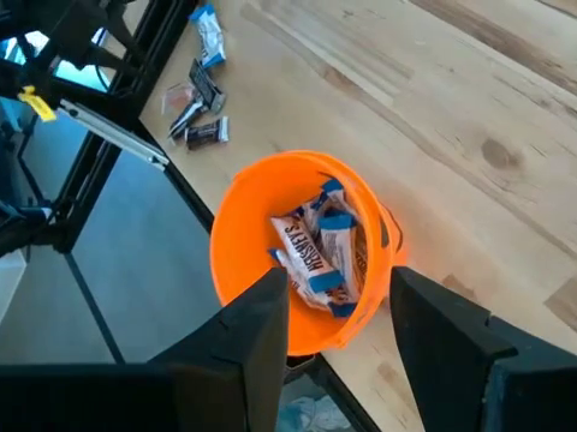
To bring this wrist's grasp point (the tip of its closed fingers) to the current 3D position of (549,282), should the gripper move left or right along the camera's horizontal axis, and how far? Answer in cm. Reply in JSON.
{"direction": "right", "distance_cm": 18.1}

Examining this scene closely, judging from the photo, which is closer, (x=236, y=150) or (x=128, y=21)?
(x=236, y=150)

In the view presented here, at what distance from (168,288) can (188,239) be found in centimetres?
27.1

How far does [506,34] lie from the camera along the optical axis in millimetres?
311

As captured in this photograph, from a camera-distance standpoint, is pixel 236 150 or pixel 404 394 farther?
pixel 236 150

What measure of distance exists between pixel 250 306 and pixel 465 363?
0.041m

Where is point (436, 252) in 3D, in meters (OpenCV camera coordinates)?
(0.130, 0.032, 0.335)

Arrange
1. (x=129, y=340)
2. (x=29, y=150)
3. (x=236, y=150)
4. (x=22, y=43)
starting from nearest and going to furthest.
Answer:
(x=22, y=43) < (x=236, y=150) < (x=129, y=340) < (x=29, y=150)

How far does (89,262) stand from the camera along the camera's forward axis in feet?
7.716

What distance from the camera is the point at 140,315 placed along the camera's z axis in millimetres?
2025

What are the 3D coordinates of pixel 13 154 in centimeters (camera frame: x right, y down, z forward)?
(-209.2, -47.2, 306.4)

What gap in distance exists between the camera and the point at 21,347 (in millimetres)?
2826

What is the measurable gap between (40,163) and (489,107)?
3.158 meters

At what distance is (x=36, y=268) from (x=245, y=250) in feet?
9.760

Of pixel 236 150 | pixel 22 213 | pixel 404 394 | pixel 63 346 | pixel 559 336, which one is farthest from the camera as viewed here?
pixel 63 346

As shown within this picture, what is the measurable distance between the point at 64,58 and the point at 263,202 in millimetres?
243

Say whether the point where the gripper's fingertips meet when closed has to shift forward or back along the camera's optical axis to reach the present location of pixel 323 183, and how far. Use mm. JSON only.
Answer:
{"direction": "forward", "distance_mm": 229}

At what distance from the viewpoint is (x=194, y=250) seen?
180.5 cm

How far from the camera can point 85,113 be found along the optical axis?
0.531 meters

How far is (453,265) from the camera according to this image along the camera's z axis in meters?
0.326

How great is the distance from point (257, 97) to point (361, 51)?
13.8cm

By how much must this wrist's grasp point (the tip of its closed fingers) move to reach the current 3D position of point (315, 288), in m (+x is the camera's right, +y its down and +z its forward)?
(0.007, 0.041, 0.214)

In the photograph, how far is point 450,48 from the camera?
0.337 meters

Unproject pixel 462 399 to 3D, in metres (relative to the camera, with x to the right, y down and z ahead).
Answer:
(0.030, 0.032, 0.065)

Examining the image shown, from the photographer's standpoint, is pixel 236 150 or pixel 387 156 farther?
pixel 236 150

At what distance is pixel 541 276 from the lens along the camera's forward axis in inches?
11.30

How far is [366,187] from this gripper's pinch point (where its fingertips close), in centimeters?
17.8
